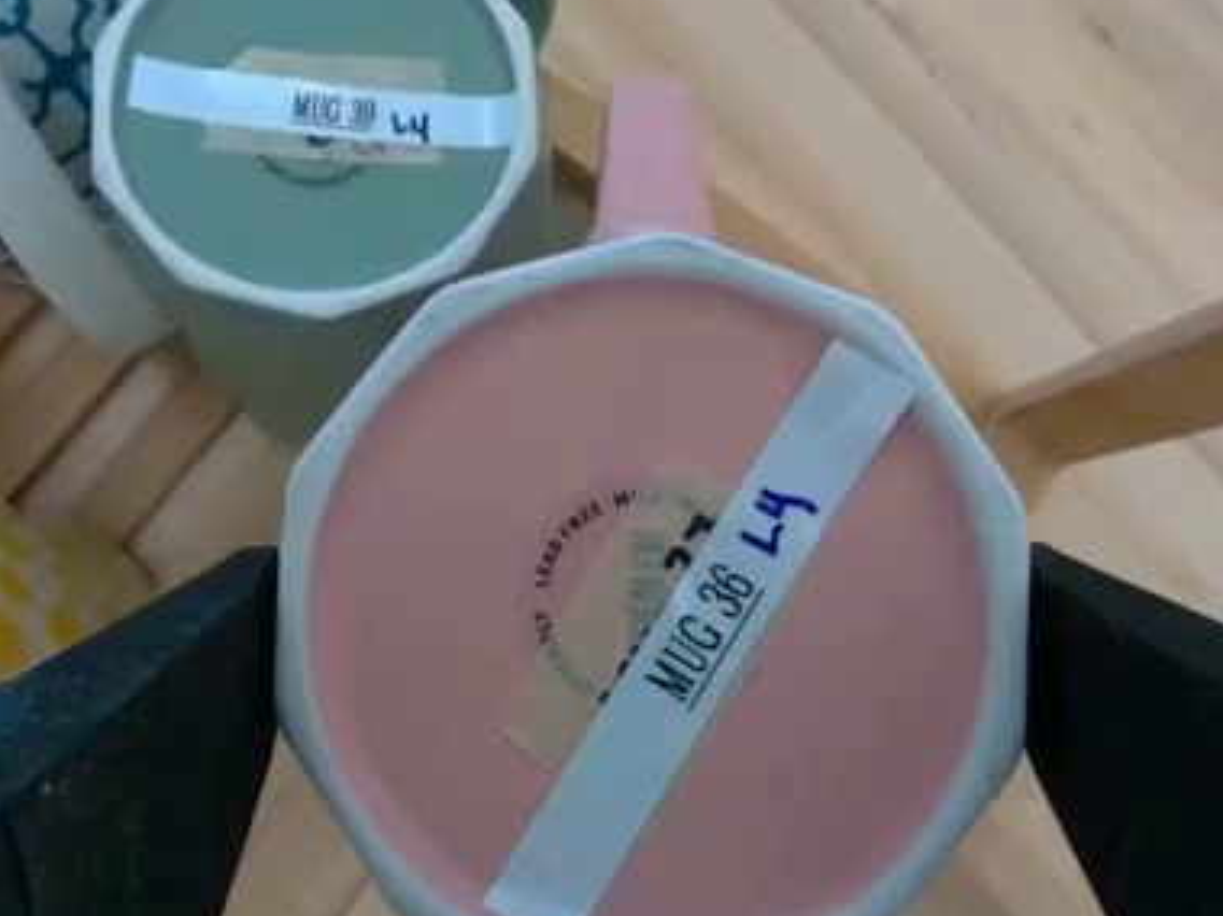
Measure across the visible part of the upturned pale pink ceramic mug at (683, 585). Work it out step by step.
Actual size ≈ 6.9 cm
Edges: (398, 905), (905, 337)
Size in the image = √((905 − 398)² + (905 − 337)²) = 761 px
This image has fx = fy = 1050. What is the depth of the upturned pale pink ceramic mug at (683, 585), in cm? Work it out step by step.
Depth = focal length × actual size / size in the image = 1050 × 6.9 / 761 = 9.5 cm
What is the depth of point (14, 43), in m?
0.172
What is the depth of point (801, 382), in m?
0.101
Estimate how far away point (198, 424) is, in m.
0.254
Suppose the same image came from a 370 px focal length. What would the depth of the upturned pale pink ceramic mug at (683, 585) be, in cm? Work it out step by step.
Depth = focal length × actual size / size in the image = 370 × 6.9 / 761 = 3.4 cm
